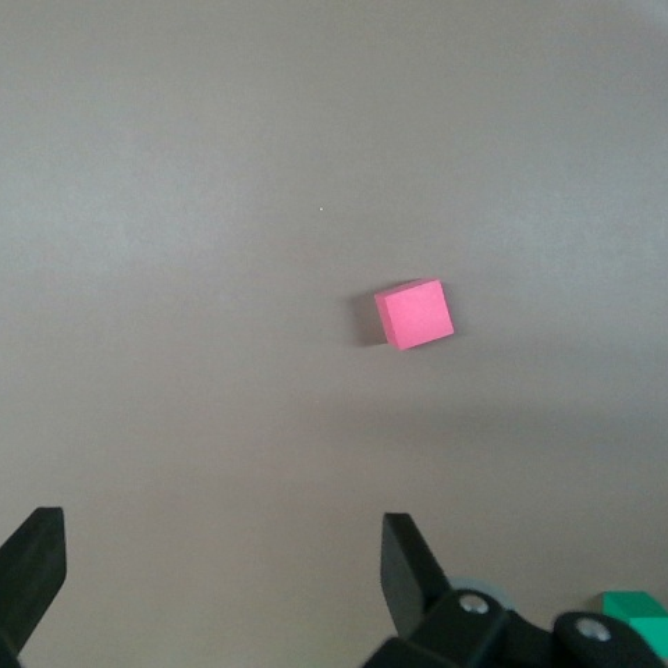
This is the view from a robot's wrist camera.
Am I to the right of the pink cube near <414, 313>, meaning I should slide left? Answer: no
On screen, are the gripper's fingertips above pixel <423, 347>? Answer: no
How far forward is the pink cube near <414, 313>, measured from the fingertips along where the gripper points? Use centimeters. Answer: 40.5
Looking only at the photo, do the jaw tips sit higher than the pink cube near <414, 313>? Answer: no
